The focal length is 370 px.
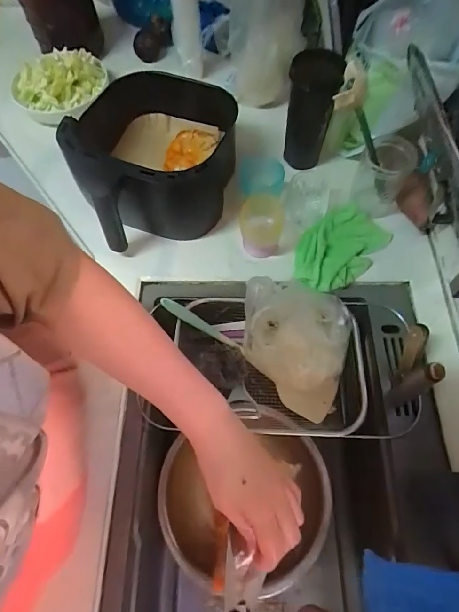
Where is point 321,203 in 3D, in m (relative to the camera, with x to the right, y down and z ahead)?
(0.156, -0.174, 0.623)

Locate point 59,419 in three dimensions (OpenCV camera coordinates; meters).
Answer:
(-0.178, 0.119, 0.386)

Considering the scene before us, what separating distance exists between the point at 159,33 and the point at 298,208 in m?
0.575

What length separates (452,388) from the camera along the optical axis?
2.143ft

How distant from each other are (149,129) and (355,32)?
413mm

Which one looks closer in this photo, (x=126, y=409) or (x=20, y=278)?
(x=20, y=278)

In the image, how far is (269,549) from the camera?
0.327 m

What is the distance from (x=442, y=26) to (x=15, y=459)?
2.506 feet

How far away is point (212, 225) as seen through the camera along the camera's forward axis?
0.633 meters

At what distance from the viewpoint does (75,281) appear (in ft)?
1.079

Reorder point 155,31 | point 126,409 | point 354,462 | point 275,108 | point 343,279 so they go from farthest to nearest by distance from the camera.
point 155,31 → point 275,108 → point 354,462 → point 343,279 → point 126,409

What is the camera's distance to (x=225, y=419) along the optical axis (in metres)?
0.359

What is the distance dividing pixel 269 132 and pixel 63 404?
696 millimetres

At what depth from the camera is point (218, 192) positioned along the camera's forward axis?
563 mm

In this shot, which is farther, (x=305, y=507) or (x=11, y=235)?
(x=305, y=507)

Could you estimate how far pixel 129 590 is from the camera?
1.566 feet

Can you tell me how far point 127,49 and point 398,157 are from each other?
72.7 cm

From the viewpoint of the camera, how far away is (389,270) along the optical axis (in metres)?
0.621

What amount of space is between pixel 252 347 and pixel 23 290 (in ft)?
1.178

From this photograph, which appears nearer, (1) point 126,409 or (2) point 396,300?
(1) point 126,409

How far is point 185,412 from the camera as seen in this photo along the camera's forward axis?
13.82 inches

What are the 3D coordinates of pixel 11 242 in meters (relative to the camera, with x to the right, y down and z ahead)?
(-0.163, -0.048, 0.276)

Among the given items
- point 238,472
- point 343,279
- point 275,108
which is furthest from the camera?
point 275,108
